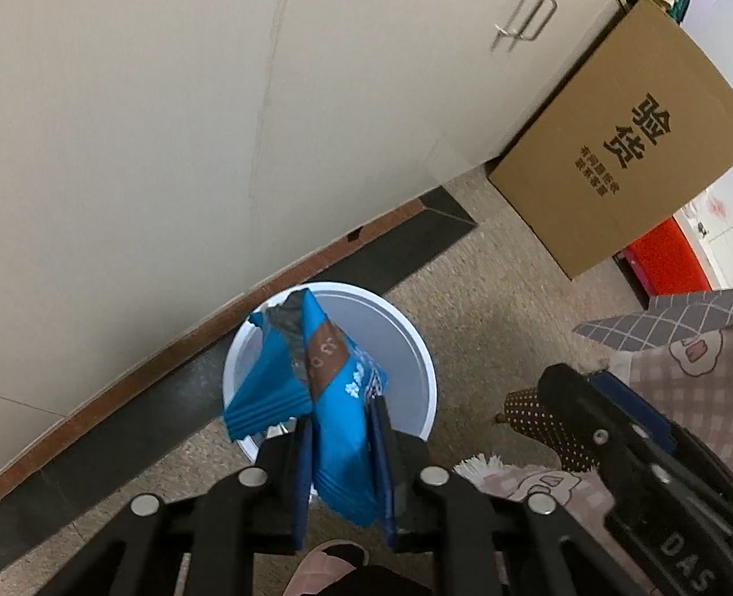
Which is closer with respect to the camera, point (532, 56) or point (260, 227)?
point (260, 227)

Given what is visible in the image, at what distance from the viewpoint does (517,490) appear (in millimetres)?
239

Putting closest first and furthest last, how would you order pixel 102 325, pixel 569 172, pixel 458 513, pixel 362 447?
pixel 458 513 → pixel 362 447 → pixel 102 325 → pixel 569 172

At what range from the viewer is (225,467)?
1.697 feet

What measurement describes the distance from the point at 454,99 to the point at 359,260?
40.5cm

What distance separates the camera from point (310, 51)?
0.233 m

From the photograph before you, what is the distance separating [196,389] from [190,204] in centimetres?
38.4

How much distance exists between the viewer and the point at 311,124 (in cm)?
32.4

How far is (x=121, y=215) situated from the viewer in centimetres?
23.4

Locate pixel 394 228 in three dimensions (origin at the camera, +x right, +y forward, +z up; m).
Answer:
(0.069, 0.844, 0.169)

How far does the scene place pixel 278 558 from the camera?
48.0 cm

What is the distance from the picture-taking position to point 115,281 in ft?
0.952

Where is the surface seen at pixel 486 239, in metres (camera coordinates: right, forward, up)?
(0.338, 0.944, 0.165)

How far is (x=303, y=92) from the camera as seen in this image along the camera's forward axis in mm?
274

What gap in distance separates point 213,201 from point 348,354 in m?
0.278

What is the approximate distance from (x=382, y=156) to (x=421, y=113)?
0.090 meters

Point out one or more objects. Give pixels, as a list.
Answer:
- cardboard box [629, 143]

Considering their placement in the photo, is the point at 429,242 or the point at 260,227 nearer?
the point at 260,227
